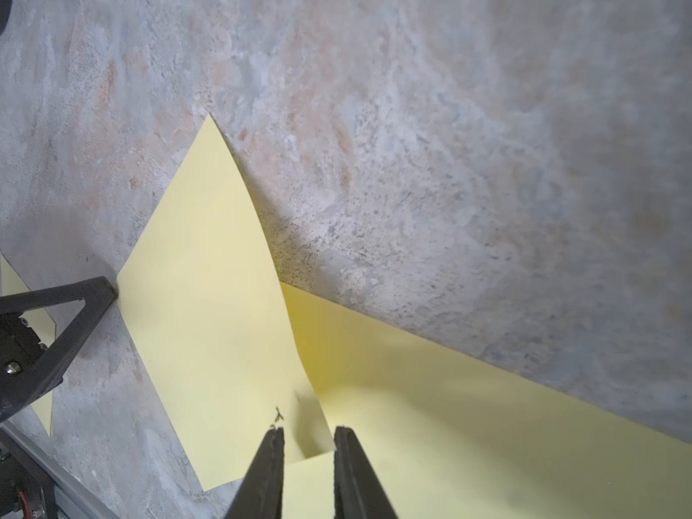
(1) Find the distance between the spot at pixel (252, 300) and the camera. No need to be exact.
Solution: 137 millimeters.
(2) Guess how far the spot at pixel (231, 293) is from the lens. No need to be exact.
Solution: 142 millimeters.
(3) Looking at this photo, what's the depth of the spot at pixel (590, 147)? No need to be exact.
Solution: 87 millimeters.
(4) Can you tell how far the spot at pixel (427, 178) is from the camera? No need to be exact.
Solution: 103 millimeters.
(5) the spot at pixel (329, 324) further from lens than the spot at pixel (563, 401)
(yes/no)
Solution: Yes.
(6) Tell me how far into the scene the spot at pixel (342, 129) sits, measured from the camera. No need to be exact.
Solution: 114 millimeters.
